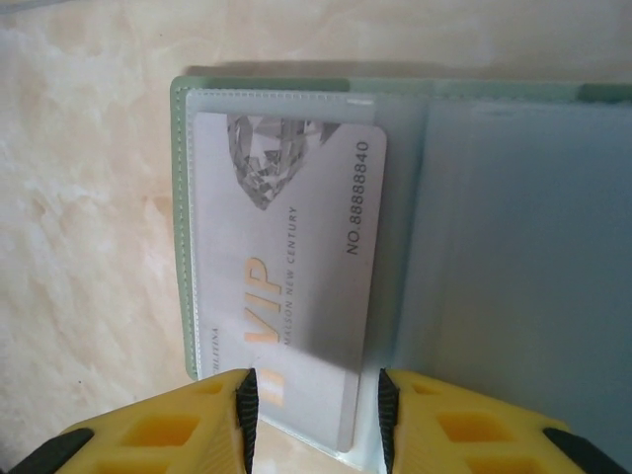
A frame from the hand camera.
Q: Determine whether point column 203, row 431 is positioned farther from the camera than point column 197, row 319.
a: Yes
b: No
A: b
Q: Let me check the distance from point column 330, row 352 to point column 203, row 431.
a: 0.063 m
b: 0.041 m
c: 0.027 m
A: b
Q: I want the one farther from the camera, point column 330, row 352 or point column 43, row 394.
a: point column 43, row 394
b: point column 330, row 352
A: a
